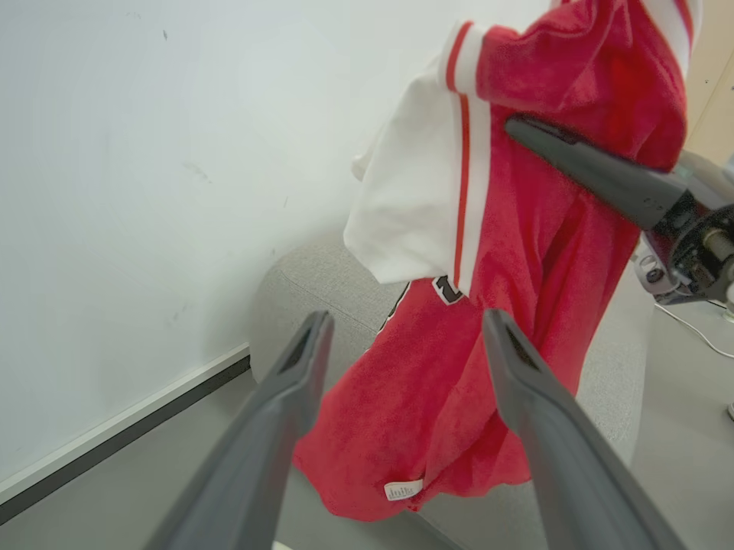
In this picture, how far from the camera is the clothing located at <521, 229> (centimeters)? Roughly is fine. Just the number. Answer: 18
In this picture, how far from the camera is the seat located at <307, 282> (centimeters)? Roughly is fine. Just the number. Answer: 55
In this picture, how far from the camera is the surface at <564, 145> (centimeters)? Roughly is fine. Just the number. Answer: 16
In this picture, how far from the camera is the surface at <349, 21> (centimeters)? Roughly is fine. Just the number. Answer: 66
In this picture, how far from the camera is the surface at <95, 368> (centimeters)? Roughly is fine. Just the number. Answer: 56
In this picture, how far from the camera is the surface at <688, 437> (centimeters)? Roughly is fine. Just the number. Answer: 80
